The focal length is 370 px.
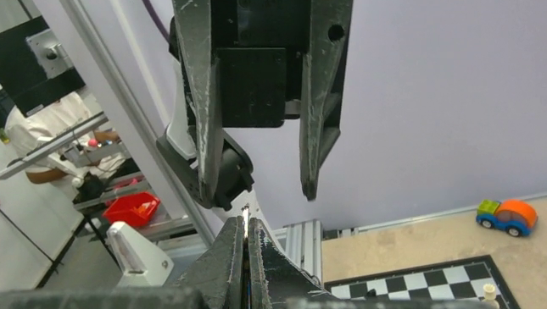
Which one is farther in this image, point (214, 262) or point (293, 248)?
point (293, 248)

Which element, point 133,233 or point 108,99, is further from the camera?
point 108,99

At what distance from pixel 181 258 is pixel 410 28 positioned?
31.35 inches

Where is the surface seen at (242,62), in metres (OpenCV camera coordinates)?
(-0.017, -0.051, 0.208)

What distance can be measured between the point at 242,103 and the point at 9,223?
2923 millimetres

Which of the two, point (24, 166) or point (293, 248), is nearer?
point (293, 248)

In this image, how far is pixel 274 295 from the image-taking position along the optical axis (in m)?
0.07

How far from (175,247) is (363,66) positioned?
72.3 centimetres

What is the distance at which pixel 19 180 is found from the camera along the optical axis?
2604 millimetres

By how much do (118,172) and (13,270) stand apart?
138.9 centimetres

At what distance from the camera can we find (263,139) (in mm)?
867

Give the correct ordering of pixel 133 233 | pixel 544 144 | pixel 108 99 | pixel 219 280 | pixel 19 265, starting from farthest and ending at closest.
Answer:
pixel 19 265 > pixel 108 99 > pixel 133 233 > pixel 544 144 > pixel 219 280

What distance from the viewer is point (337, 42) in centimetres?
18.1

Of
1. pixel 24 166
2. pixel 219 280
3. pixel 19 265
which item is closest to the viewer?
pixel 219 280

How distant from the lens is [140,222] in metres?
1.30

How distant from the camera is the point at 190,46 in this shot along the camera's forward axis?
0.18 m

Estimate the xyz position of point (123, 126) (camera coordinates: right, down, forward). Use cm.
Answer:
(-44.4, -8.2, 106.6)

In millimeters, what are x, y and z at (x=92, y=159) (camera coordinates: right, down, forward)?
(-607, 17, 1192)

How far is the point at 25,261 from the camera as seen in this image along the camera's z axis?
8.072ft

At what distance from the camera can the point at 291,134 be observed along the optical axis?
850mm

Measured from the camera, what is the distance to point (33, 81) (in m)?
1.03

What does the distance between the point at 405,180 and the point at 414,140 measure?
10.7cm

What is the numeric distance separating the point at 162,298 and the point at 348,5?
17.8 cm
